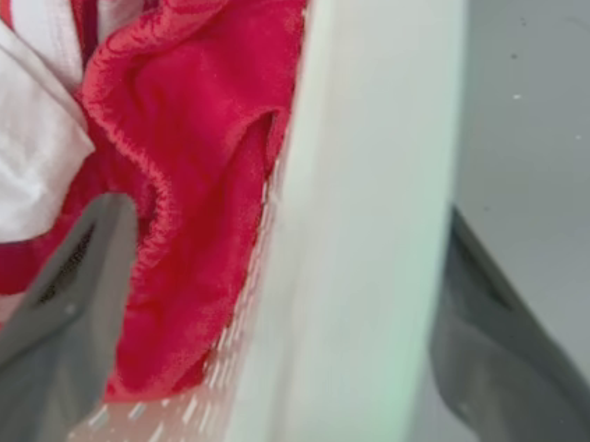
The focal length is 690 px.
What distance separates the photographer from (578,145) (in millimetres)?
223

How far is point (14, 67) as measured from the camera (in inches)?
6.53

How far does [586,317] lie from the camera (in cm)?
24.2

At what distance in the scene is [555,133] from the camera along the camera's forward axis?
0.222 m

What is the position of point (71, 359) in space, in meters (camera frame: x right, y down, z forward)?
(-0.029, 0.018, 0.090)

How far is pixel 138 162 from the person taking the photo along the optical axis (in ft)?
0.571

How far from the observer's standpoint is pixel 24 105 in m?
0.168

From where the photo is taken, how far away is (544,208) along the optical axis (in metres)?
0.231

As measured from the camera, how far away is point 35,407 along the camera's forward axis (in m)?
0.082

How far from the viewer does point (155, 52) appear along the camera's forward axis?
168 millimetres
